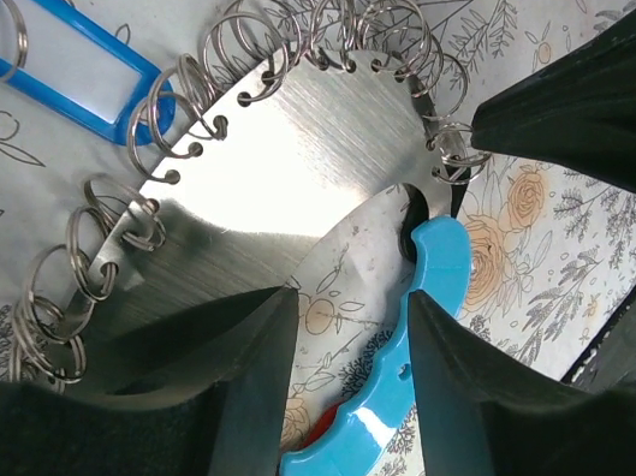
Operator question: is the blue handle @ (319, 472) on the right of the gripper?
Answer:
no
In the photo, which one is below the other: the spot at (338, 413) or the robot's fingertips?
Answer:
the spot at (338, 413)
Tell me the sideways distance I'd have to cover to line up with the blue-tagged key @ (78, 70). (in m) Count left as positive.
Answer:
+0.062
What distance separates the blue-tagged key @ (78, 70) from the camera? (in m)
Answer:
0.108
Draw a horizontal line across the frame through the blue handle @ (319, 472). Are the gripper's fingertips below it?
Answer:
no
